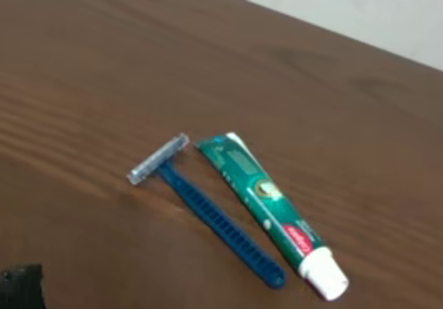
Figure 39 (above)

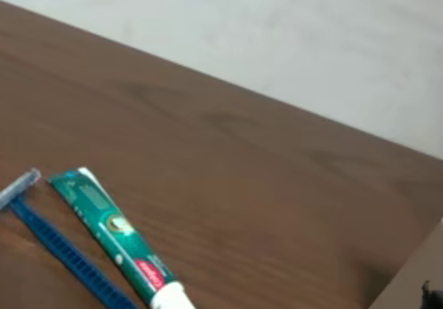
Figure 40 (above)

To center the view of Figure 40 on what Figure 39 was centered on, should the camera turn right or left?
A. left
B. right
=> A
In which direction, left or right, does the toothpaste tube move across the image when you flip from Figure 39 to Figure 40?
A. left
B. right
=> A
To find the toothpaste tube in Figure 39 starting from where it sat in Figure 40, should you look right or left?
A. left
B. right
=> B
